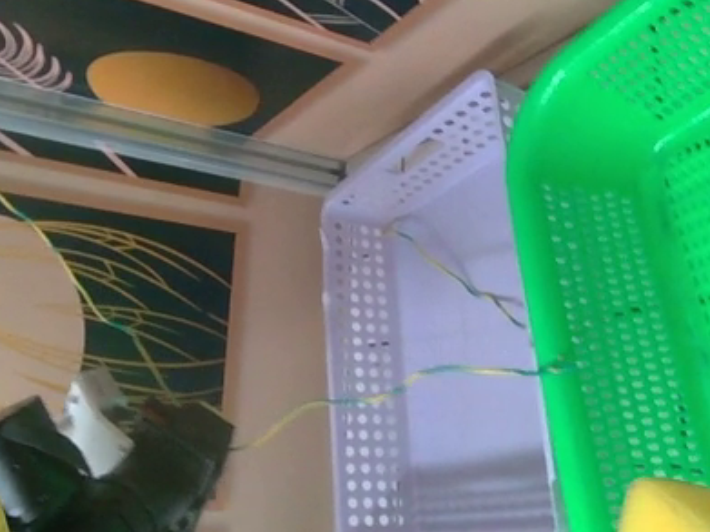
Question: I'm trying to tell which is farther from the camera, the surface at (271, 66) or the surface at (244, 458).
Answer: The surface at (244, 458).

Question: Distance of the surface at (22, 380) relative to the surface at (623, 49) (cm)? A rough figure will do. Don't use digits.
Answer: Sixty-two centimetres.

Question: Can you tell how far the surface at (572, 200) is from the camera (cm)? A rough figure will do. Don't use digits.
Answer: Forty-seven centimetres.

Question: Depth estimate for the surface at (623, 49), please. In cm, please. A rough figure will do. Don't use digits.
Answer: Forty-three centimetres.

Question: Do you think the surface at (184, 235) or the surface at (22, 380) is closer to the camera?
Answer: The surface at (22, 380).

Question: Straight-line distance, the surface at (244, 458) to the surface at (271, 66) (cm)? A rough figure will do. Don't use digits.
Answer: Forty-three centimetres.

